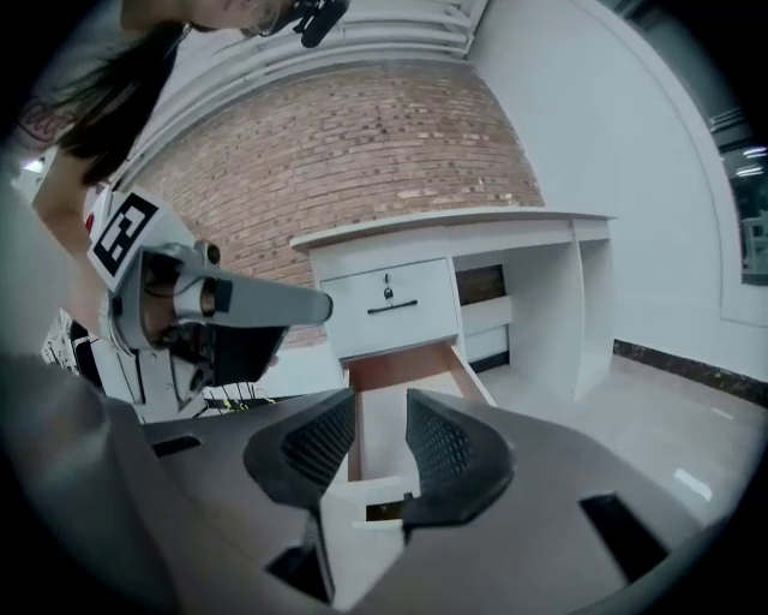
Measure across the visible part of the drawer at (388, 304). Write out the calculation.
Actual span ≈ 19.0 cm
Opposite edges: (381, 269), (398, 348)
Span in the image = sqrt((398 - 381)^2 + (348 - 269)^2) = 81 px
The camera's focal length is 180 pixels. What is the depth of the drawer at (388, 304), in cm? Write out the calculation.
Distance from the camera = focal length * actual span / span in the image = 180 * 19.0 / 81 = 42.2 cm
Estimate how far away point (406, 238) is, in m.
0.40
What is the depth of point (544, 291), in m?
0.62
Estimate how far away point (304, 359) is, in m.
0.96
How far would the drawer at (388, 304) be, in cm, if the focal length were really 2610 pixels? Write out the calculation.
Distance from the camera = focal length * actual span / span in the image = 2610 * 19.0 / 81 = 612.2 cm
